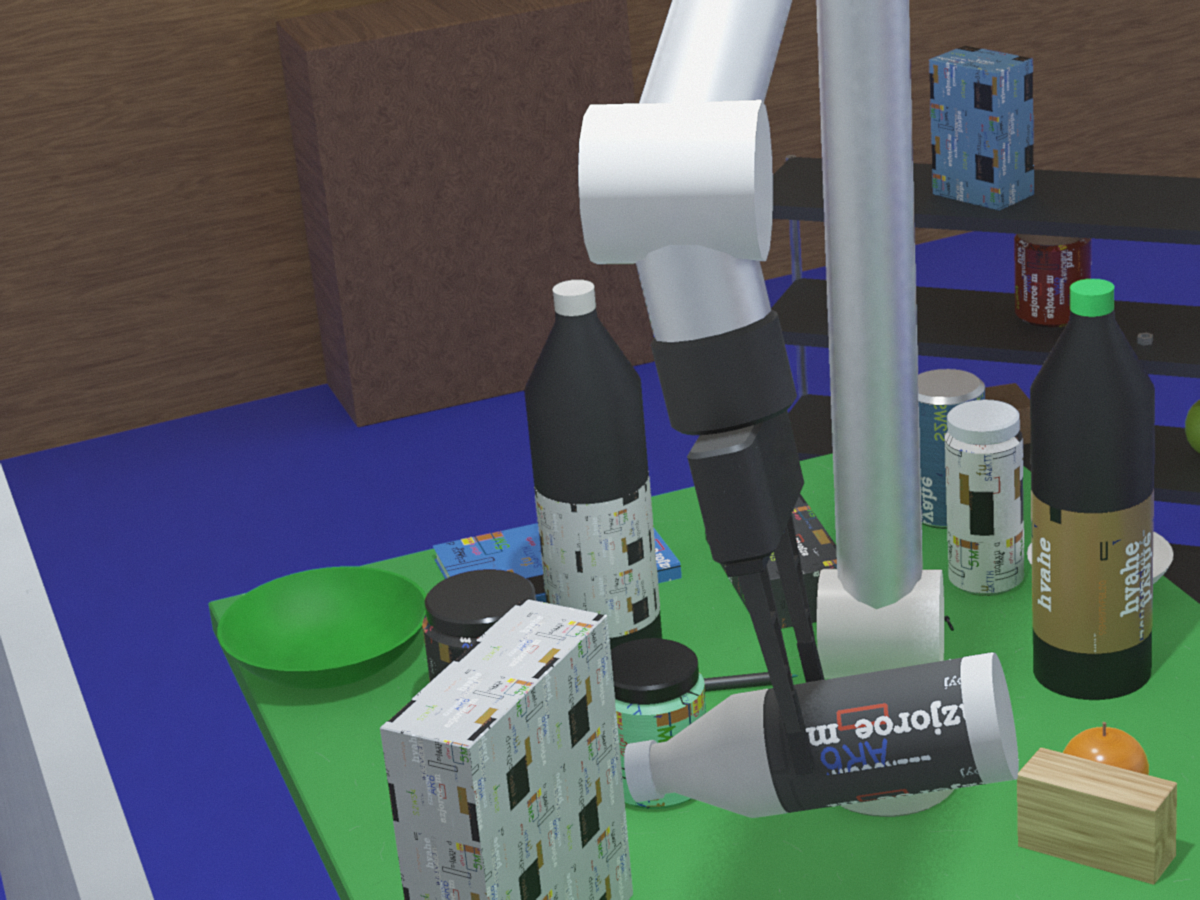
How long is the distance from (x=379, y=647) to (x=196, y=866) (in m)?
1.343

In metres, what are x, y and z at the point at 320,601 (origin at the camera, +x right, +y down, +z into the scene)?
(-0.229, 0.124, 2.048)

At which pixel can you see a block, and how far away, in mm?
(1097, 815), 1642 mm

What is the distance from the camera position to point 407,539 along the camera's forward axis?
13.251 ft

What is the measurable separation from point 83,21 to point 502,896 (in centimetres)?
299.4

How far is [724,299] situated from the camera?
117.8cm

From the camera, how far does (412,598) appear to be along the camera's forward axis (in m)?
2.013

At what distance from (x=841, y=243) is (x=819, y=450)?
1458 millimetres

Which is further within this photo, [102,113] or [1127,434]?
[102,113]

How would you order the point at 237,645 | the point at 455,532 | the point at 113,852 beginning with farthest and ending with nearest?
the point at 455,532
the point at 237,645
the point at 113,852

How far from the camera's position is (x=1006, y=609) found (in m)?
1.983

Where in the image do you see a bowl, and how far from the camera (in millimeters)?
(323, 626), 2037 millimeters

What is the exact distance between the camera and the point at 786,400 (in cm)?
119.9

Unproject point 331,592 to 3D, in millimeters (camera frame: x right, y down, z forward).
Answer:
(-220, 117, 2050)

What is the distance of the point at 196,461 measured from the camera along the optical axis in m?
4.379

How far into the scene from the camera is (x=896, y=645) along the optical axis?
1.685 m

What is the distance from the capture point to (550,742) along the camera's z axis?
5.062 ft

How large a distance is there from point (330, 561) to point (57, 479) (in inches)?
25.43

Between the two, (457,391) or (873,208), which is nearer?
(873,208)
